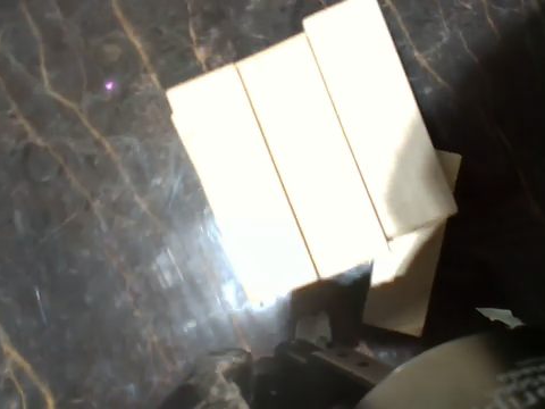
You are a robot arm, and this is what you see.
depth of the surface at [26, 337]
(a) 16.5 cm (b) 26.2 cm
(b) 26.2 cm
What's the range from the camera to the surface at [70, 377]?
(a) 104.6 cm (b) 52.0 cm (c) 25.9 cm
(c) 25.9 cm
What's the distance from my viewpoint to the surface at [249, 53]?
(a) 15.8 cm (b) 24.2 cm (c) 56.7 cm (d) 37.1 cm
(b) 24.2 cm
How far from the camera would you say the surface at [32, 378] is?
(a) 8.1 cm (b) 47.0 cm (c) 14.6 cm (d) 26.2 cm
(d) 26.2 cm
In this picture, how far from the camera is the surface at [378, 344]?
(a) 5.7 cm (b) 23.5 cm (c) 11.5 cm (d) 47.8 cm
(b) 23.5 cm
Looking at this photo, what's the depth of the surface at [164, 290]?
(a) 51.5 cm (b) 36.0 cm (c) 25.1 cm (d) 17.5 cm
(c) 25.1 cm
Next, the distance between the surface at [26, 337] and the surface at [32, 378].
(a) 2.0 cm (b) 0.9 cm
(a) 2.0 cm
